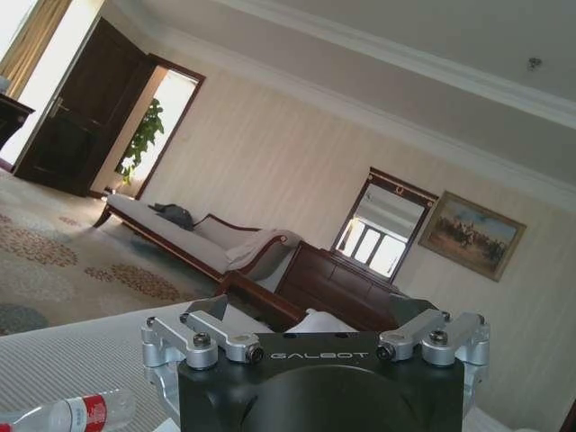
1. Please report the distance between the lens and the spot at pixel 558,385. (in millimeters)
Around 3130 mm.
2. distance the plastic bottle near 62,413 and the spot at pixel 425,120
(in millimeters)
It's about 3585 mm.
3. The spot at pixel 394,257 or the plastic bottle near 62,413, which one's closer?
The plastic bottle near 62,413 is in front.
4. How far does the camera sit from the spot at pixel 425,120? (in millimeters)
The spot at pixel 425,120 sits about 3444 mm away.
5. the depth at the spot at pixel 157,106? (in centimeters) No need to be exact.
469 cm from the camera.
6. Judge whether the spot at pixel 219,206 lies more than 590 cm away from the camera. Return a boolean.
false
